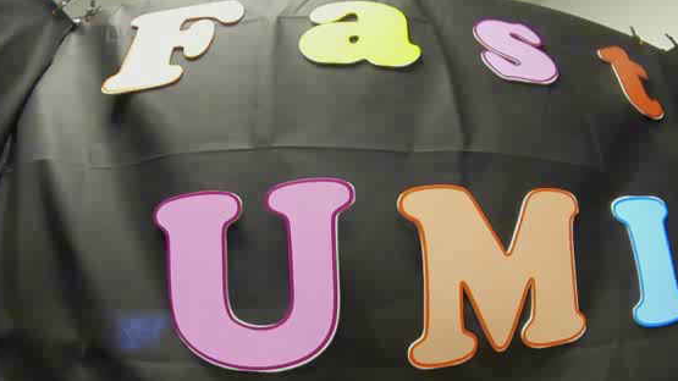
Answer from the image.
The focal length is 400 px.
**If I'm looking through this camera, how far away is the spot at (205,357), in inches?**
Somewhere near 20.5in.

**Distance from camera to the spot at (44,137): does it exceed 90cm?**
No.

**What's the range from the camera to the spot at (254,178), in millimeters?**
Looks like 634mm.

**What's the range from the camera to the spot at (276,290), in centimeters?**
That's 56.6cm.

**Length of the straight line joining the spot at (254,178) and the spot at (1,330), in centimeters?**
The distance is about 55.4cm.

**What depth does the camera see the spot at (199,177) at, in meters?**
About 0.633m.

